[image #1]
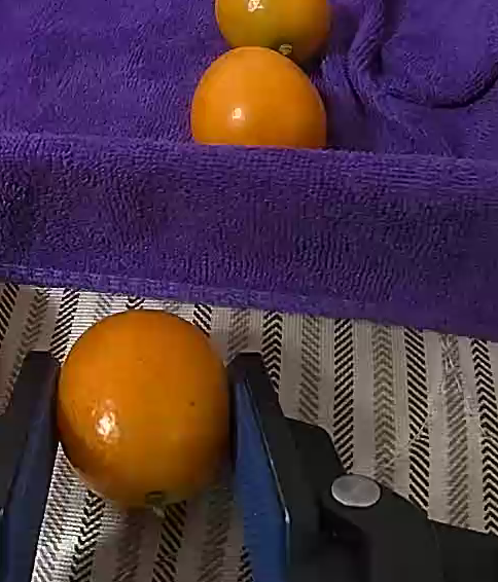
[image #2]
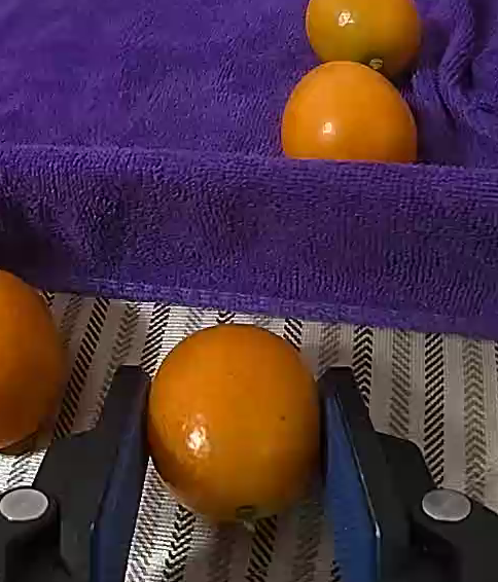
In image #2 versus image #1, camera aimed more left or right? left
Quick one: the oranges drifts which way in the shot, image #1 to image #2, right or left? right
